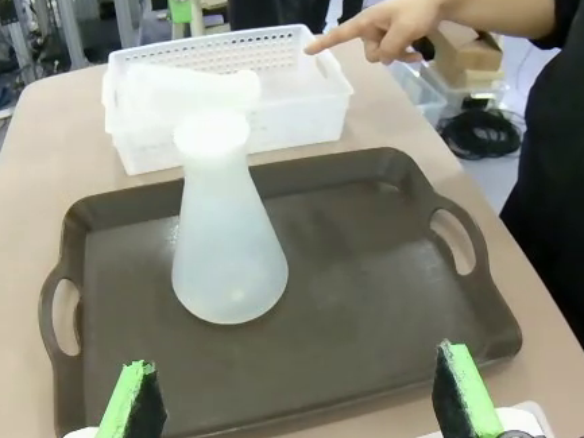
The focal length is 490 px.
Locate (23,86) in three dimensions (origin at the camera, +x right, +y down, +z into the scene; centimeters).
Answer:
(-155.2, -79.2, 247.9)

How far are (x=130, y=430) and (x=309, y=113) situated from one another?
0.486 metres

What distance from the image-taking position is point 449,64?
2094 mm

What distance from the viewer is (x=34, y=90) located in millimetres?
728

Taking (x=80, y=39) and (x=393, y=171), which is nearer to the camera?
(x=393, y=171)

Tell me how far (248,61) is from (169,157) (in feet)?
0.745

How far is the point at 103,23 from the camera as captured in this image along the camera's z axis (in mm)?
2598

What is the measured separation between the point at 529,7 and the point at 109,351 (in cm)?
55.8

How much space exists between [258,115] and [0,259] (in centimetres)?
33.1

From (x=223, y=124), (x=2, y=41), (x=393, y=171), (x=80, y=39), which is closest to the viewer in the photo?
(x=223, y=124)

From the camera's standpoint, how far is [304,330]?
1.355ft

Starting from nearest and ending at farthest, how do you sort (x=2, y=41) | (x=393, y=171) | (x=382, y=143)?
(x=393, y=171) → (x=382, y=143) → (x=2, y=41)

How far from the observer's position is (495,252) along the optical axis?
479 millimetres

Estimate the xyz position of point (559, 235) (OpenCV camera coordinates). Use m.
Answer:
(0.303, 0.014, 0.498)

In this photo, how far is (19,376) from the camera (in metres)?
0.376

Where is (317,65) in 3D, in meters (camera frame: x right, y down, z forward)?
(0.036, -0.218, 0.668)

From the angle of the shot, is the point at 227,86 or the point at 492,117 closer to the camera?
the point at 227,86

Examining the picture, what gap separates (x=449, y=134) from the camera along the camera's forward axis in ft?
6.871

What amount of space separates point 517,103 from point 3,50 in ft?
10.454

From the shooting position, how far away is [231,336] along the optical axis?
1.339 ft

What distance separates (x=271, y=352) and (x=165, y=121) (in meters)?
0.275

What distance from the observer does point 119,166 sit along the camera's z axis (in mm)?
577

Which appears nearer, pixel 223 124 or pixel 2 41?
pixel 223 124
